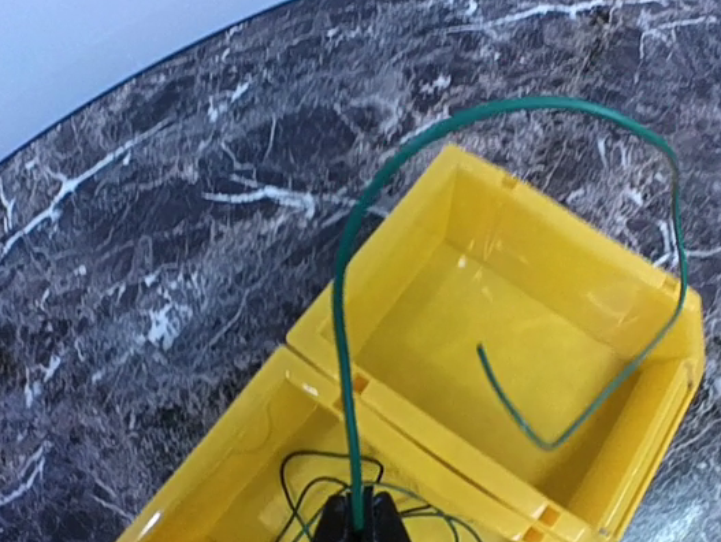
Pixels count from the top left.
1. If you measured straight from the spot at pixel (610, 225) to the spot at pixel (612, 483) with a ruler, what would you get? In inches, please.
6.5 in
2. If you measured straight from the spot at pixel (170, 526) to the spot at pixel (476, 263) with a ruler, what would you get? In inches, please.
8.3 in
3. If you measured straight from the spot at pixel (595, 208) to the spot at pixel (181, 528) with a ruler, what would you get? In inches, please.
11.7 in
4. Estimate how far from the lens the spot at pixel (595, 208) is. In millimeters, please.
281 mm
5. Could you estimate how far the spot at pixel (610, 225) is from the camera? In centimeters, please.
27.5 cm
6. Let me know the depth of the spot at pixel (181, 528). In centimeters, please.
17.5 cm
